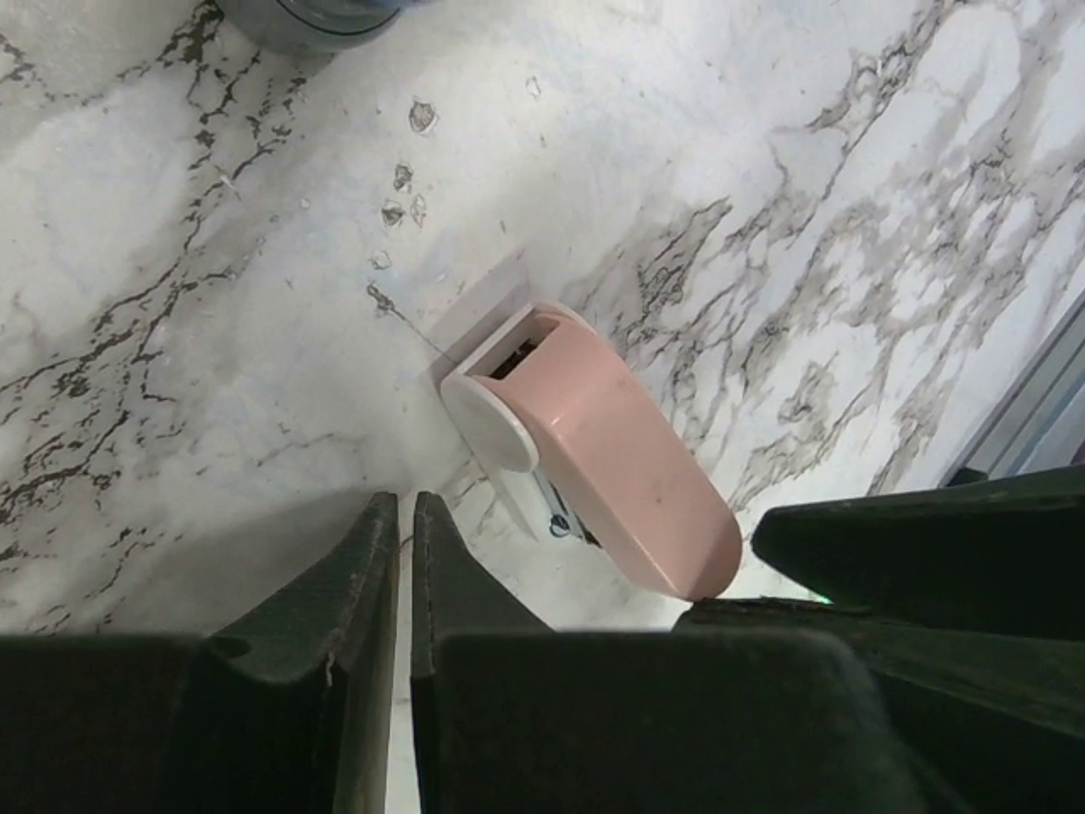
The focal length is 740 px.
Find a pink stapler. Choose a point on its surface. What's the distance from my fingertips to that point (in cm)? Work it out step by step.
Where the fingertips would meet: pixel (406, 509), depth: about 14.9 cm
Pink stapler: pixel (587, 462), depth: about 13.5 cm
Forward = object depth - fingertip depth = 13.5 - 14.9 = -1.4 cm
Right of the fingertips: about 3.4 cm
Down from the fingertips: about -1.0 cm
Distance = sqrt(forward^2 + right^2 + down^2) = sqrt((-1.4)^2 + 3.4^2 + (-1.0)^2) = 3.8 cm
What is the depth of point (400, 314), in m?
0.15
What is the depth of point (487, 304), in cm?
16.0
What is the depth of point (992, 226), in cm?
30.2
